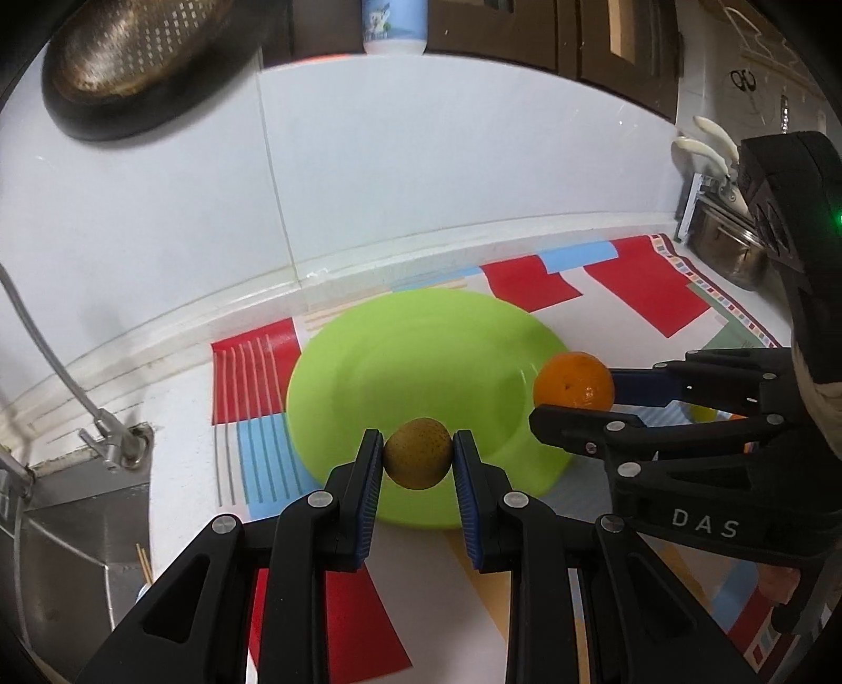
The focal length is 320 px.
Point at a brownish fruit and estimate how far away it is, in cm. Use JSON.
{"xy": [417, 454], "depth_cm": 10.6}
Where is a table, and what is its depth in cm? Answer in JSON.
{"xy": [179, 421], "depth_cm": 22.7}
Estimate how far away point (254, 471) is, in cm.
18.9
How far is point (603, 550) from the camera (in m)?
0.054
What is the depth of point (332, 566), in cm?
6.4
